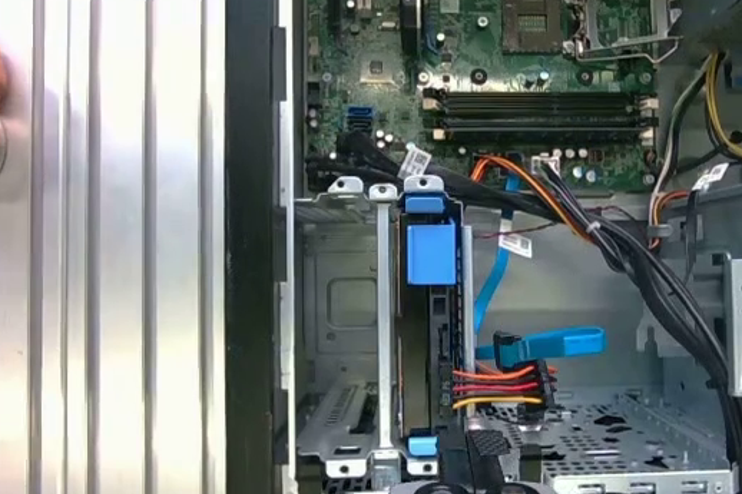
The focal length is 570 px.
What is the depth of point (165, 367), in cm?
39.7
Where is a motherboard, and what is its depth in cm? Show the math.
Position in the image: (486, 19)
Edges: (309, 38), (671, 41)
Size in the image = sqrt((671 - 309)^2 + (41 - 38)^2) = 362 px
Real size ≈ 24.4 cm
Depth = focal length * real size / size in the image = 570 * 24.4 / 362 = 38.4 cm
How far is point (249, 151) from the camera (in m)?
0.232
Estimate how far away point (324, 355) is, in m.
0.397
